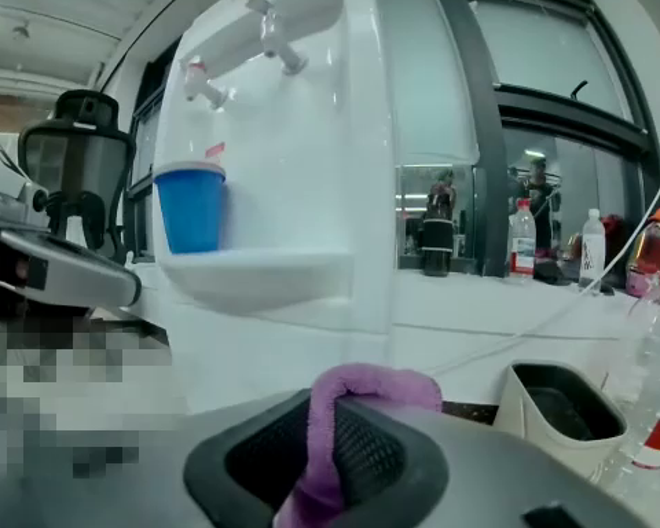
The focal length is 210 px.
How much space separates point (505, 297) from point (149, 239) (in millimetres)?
2361

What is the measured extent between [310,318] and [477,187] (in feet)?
2.536

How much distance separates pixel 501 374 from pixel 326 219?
1.771ft

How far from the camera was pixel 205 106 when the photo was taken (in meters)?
0.218

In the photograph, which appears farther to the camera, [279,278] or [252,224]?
[252,224]

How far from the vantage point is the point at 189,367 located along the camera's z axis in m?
0.222

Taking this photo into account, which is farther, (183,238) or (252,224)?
(252,224)

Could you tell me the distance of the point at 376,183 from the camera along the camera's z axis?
0.432ft

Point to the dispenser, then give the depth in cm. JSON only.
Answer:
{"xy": [283, 132], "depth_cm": 18.0}

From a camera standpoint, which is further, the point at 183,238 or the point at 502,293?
the point at 502,293

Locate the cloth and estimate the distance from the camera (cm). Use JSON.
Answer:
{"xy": [325, 454], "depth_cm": 8.2}

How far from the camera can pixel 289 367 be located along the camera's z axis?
0.160 m

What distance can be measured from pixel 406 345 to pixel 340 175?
1.453ft

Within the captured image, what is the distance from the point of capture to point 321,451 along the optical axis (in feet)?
0.269

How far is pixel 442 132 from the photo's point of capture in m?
0.665

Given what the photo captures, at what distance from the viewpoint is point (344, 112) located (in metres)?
0.155

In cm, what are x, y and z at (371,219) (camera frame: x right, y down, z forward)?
(2.7, -2.9, 13.4)

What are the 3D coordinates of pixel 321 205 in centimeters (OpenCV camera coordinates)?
(-0.7, -4.8, 16.9)

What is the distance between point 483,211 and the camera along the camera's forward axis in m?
0.593
